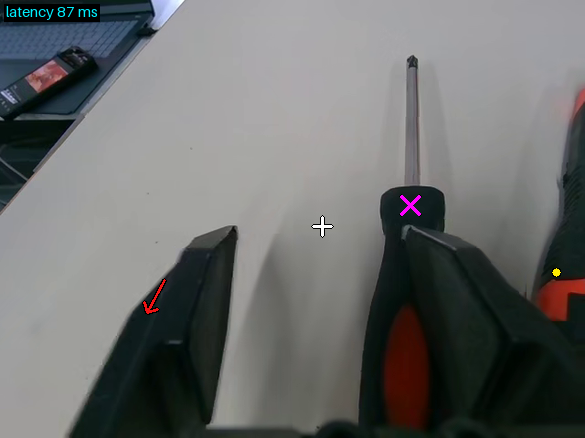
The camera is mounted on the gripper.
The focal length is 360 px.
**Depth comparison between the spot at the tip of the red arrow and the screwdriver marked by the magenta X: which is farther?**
screwdriver marked by the magenta X

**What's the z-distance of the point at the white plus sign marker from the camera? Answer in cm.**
13.0

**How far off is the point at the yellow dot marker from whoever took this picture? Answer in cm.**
10.5

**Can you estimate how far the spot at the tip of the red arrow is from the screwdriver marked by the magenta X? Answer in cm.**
7.9

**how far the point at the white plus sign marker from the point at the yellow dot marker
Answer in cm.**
7.3

